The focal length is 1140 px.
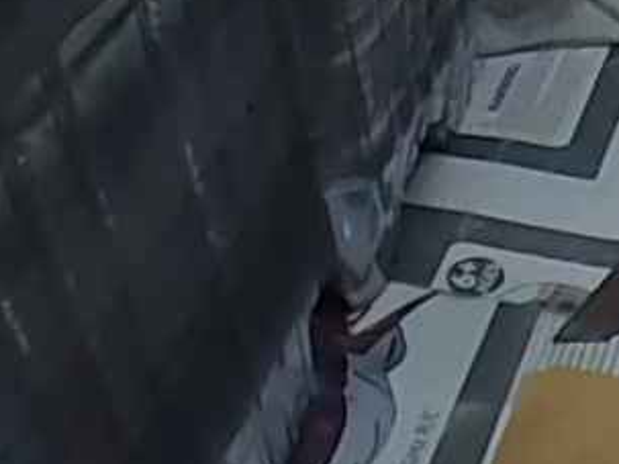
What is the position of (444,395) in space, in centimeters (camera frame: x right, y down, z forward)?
(4.2, 5.1, 35.0)

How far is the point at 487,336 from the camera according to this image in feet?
1.202

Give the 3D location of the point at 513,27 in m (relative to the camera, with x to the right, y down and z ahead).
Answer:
(0.085, -0.085, 0.478)

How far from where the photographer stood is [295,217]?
29.6 cm

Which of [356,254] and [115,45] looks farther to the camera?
[356,254]

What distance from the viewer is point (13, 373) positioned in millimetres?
194

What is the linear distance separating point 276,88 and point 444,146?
180 millimetres

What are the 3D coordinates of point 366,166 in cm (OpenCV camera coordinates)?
(1.8, -1.9, 34.4)

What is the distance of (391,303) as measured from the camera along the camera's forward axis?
15.15 inches

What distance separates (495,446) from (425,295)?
0.230ft

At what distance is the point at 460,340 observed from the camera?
36.8cm

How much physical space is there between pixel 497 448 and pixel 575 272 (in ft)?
0.256

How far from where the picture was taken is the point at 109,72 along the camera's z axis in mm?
205

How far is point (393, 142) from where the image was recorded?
35.5cm

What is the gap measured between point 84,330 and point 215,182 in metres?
0.052

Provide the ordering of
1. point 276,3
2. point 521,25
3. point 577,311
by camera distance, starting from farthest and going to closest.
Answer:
point 521,25 → point 577,311 → point 276,3

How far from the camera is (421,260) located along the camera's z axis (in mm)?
398

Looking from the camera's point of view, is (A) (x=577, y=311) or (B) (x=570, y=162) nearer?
(A) (x=577, y=311)

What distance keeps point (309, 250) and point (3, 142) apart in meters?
0.137

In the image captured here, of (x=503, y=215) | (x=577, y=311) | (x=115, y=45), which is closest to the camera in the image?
(x=115, y=45)

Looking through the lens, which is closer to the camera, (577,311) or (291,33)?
(291,33)

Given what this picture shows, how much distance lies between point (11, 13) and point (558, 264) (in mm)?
249

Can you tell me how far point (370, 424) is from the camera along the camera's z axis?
34.9 cm
